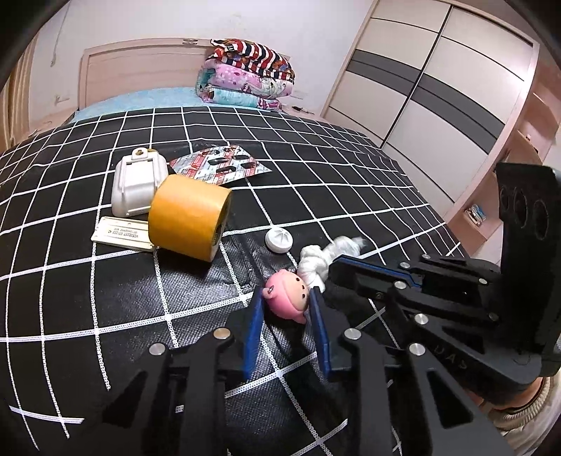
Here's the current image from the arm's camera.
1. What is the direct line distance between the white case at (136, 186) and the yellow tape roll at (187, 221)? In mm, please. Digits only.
70
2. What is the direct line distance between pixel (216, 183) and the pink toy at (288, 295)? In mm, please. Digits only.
120
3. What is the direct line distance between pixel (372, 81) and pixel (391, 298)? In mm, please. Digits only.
2224
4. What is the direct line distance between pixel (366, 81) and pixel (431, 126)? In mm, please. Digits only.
800
